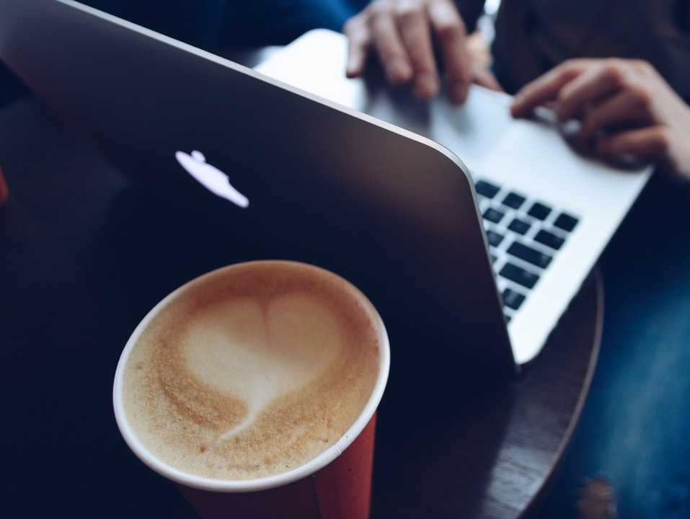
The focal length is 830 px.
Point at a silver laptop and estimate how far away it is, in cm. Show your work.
Position in the image: (507, 179)
Opposite edges: (308, 32), (594, 260)
Span in pixels = √((594 − 308)² + (260 − 32)²) = 366 px
Real span ≈ 20.1 cm
Depth = focal length × real span ÷ span in pixels = 830 × 20.1 ÷ 366 = 45.6 cm
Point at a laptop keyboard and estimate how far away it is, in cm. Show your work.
Position in the image: (520, 238)
Opposite edges: (509, 321), (515, 191)
Span in pixels = √((515 − 509)² + (321 − 191)²) = 130 px
Real span ≈ 6.6 cm
Depth = focal length × real span ÷ span in pixels = 830 × 6.6 ÷ 130 = 42.1 cm
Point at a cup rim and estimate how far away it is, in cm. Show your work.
Position in the image: (266, 480)
Opposite edges: (117, 422), (385, 385)
Span in pixels = √((385 − 117)² + (422 − 385)²) = 271 px
Real span ≈ 9.2 cm
Depth = focal length × real span ÷ span in pixels = 830 × 9.2 ÷ 271 = 28.2 cm
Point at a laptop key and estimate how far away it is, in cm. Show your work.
Position in the image: (529, 254)
Opposite edges: (509, 246), (550, 262)
Span in pixels = √((550 − 509)² + (262 − 246)²) = 44 px
Real span ≈ 2.2 cm
Depth = focal length × real span ÷ span in pixels = 830 × 2.2 ÷ 44 = 41.5 cm
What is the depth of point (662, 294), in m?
0.467
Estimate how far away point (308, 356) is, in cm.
31.5
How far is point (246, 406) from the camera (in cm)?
30.4
